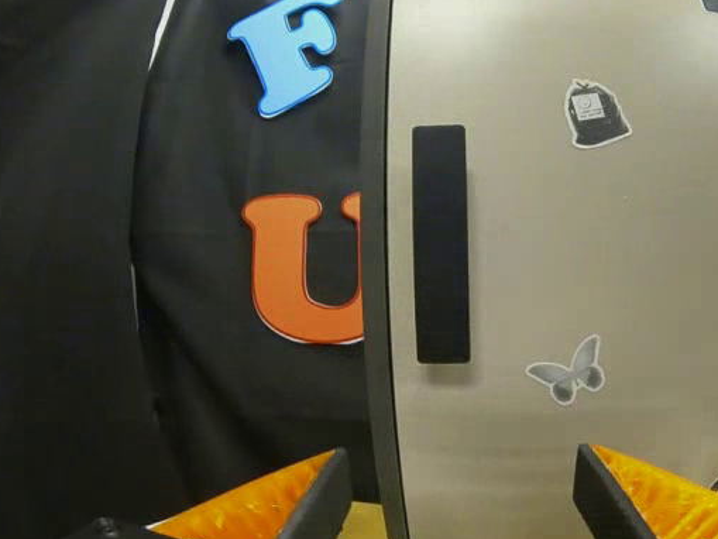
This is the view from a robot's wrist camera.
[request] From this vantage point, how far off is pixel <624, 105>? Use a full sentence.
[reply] The image puts pixel <624, 105> at a depth of 227 mm.
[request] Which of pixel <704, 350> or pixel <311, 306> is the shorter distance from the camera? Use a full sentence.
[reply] From the camera's viewpoint, the closer of pixel <704, 350> and pixel <311, 306> is pixel <704, 350>.
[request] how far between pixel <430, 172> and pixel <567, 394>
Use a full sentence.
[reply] The actual distance between pixel <430, 172> and pixel <567, 394> is close to 171 mm.
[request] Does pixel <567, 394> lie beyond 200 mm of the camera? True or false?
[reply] true
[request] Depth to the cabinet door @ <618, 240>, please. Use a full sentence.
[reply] The cabinet door @ <618, 240> lies at roughly 232 mm from the camera.
